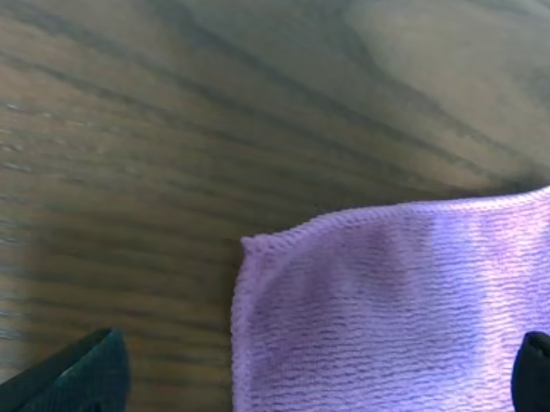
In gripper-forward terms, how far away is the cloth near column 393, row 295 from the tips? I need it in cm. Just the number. 5.6
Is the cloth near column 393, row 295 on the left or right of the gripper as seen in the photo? right
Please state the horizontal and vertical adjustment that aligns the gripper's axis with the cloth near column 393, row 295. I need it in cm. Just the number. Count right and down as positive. (2.6, 3.0)
